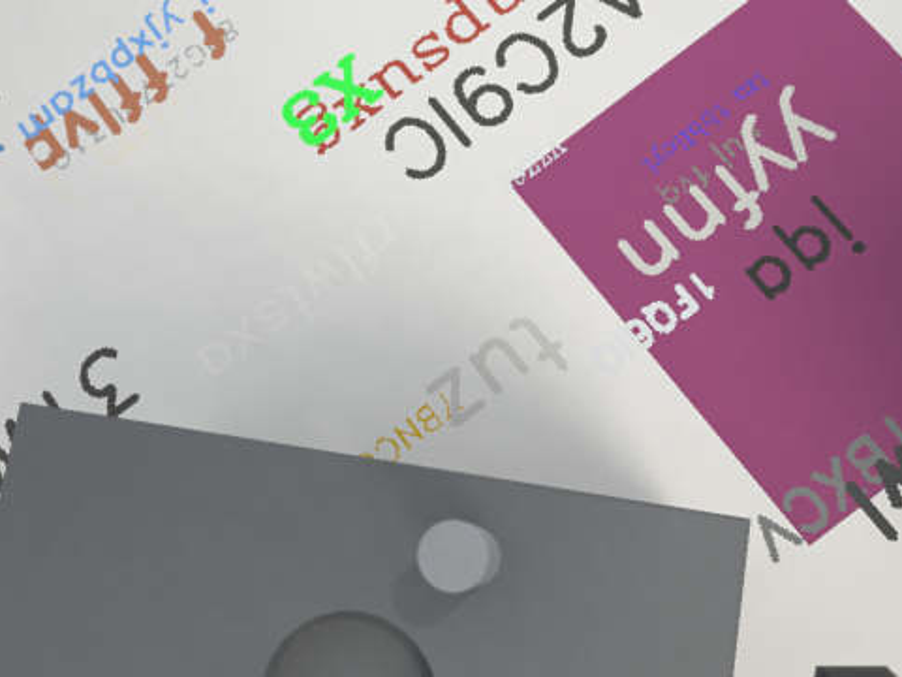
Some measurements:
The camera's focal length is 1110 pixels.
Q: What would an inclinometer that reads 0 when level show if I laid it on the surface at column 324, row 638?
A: 0 deg.
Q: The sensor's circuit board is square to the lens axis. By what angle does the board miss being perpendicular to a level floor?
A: 78 deg.
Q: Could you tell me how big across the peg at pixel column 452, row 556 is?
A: 0.9 cm.
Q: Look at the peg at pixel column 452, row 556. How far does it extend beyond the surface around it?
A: 2.6 cm.
